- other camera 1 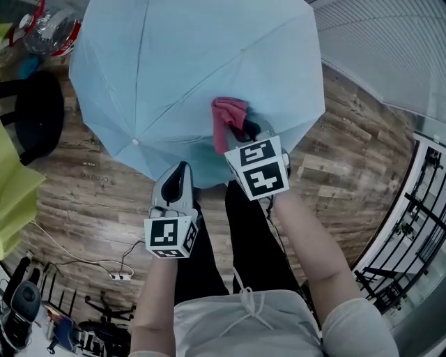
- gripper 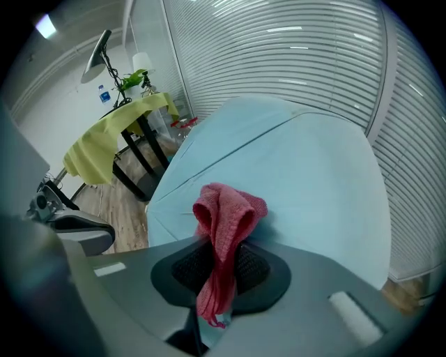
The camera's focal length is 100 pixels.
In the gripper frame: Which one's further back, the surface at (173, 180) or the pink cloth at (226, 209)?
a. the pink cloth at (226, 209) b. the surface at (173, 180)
b
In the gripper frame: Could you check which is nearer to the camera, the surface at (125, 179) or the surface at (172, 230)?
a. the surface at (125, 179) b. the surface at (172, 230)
b
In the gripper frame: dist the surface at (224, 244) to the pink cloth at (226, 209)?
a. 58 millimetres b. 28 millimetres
b
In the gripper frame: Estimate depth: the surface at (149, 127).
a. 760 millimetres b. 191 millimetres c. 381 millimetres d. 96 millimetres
a
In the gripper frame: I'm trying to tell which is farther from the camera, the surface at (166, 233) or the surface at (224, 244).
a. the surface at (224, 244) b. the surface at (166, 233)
b
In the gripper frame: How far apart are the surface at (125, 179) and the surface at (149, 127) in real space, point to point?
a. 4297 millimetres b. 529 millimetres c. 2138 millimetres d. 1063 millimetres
b
